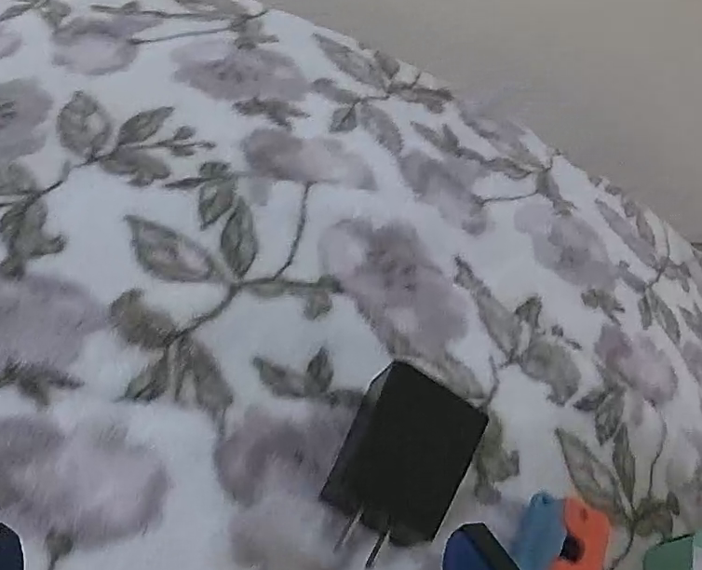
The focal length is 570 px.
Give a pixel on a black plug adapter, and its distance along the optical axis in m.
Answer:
[405,470], 0.179 m

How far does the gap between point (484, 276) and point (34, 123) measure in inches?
9.03

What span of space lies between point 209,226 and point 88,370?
0.272ft

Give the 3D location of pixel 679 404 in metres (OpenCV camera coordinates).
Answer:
(0.196, 0.059, 0.291)

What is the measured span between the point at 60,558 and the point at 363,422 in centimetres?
10.9

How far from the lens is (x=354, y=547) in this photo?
0.18 m

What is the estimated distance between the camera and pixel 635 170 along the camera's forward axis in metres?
0.41

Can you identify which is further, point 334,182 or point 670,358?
point 670,358

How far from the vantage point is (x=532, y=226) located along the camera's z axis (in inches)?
12.50

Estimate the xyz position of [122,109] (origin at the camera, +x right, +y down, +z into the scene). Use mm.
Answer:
(-108, -91, 259)

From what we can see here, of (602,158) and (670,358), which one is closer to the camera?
(670,358)

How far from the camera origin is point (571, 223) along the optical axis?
13.27 inches

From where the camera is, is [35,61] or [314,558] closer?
[314,558]

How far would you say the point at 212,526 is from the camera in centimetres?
16.8

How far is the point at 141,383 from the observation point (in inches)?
7.26

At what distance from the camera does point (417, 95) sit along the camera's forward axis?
13.86 inches

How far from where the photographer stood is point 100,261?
208 mm

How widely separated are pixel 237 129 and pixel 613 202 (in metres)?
0.26
